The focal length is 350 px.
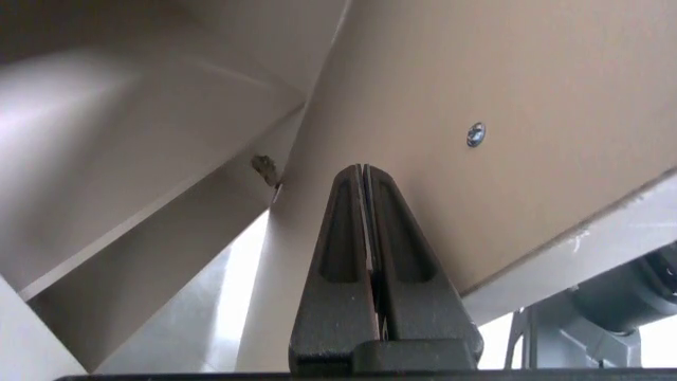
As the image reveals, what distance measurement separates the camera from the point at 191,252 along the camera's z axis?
57.2 cm

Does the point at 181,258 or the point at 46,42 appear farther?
the point at 181,258

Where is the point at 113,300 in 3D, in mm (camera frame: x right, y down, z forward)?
(-324, 155, 495)

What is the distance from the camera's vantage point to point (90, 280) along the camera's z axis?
0.496m

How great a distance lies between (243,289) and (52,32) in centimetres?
50.3

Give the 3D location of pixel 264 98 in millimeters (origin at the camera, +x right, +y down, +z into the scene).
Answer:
(-97, -128, 466)

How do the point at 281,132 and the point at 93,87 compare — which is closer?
the point at 93,87

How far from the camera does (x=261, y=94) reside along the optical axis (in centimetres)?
46.8

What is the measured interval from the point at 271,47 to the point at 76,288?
0.438 meters

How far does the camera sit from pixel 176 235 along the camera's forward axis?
57.7 centimetres

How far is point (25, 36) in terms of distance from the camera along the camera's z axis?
0.377m

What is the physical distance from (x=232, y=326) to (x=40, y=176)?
45.8cm

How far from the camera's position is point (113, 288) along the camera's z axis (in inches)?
19.75

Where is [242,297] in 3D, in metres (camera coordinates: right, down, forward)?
(-0.188, 0.210, 0.689)

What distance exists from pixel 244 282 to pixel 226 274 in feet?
0.132

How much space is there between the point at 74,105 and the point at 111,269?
0.270 m

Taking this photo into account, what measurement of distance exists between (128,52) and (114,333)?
37.7 centimetres

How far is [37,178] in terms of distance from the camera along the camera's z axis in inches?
11.74

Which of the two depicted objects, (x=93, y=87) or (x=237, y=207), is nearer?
(x=93, y=87)

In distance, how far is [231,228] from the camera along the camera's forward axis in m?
0.622

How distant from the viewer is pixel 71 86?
1.192ft
